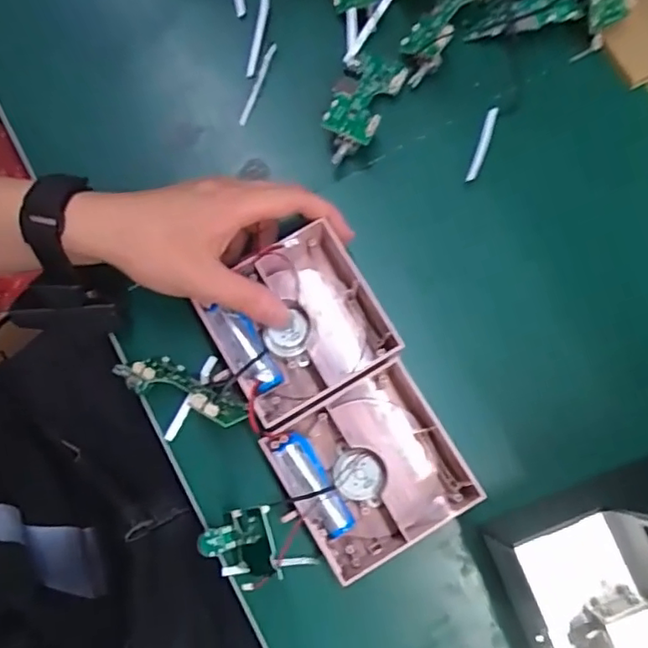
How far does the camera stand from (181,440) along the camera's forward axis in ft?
1.341

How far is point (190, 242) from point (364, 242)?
0.203m

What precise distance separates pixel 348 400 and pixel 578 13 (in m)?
0.324

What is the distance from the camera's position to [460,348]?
585mm

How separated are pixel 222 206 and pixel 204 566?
31.1cm

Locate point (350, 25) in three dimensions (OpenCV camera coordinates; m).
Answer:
(0.020, -0.221, 0.460)

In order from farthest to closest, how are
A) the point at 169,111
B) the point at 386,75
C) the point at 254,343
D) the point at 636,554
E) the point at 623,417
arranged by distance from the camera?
the point at 169,111, the point at 623,417, the point at 386,75, the point at 254,343, the point at 636,554

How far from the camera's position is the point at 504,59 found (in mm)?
462

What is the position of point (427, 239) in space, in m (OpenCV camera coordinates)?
(0.090, -0.073, 0.531)

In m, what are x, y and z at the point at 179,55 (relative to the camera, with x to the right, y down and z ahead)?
(-0.211, -0.391, 0.905)

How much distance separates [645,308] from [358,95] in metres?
0.317

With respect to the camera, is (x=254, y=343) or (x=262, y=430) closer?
(x=262, y=430)

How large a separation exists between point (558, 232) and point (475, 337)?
121mm

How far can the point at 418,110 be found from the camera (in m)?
0.457

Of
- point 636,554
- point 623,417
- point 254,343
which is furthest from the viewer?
point 623,417

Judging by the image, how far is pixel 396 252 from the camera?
539mm

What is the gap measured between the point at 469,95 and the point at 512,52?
0.148 ft

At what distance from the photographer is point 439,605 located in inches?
15.13

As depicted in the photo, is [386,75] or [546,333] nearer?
[386,75]

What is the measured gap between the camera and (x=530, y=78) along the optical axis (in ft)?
1.519

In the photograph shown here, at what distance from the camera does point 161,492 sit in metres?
0.531

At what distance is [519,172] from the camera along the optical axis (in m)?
0.493

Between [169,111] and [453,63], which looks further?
[169,111]
